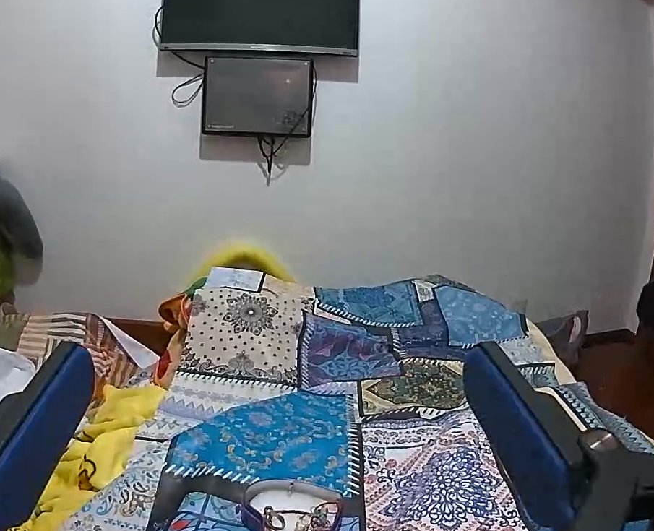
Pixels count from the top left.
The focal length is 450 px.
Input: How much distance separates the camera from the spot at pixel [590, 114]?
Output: 1.74 metres
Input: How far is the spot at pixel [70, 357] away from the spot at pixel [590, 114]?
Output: 2.22 metres
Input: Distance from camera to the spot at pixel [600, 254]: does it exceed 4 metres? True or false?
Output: False
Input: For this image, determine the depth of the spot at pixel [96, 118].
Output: 1.47 metres
